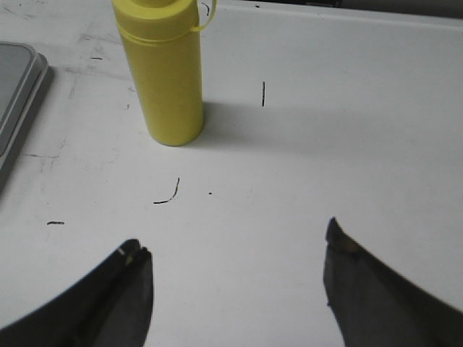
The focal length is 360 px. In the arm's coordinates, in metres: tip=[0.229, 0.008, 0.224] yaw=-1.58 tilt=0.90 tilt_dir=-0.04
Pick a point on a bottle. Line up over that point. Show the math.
Bottle: at (160, 30)
Where the gripper would land: (228, 335)
Offset right in the picture ≈ -0.050 m
Offset up in the picture ≈ 0.177 m
Picture right, in the arm's axes = (cos(yaw), sin(yaw)) = (cos(-1.58), sin(-1.58)) = (-0.009, -1.000)
Picture up, in the arm's axes = (-sin(yaw), cos(yaw)) = (1.000, -0.009)
Move = offset right × picture right + offset up × picture up = -0.050 × (-0.009, -1.000) + 0.177 × (1.000, -0.009) = (0.177, 0.048) m
Target = tip + move = (0.229, 0.008) + (0.177, 0.048) = (0.406, 0.056) m
Length of the move = √(0.177² + 0.048²) = 0.183 m
Already lined up (within 0.02 m)? 0.183 ≥ 0.02, so no
